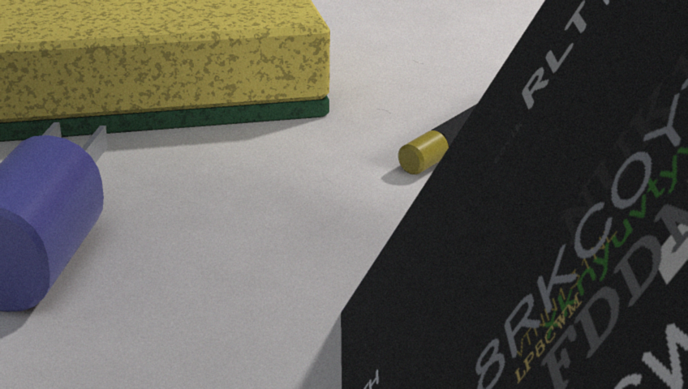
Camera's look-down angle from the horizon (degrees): 28°
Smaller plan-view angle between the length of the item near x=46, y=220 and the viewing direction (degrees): 7°
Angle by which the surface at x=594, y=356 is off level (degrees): 62°
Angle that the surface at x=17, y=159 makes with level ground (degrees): 11°
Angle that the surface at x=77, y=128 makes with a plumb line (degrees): 0°
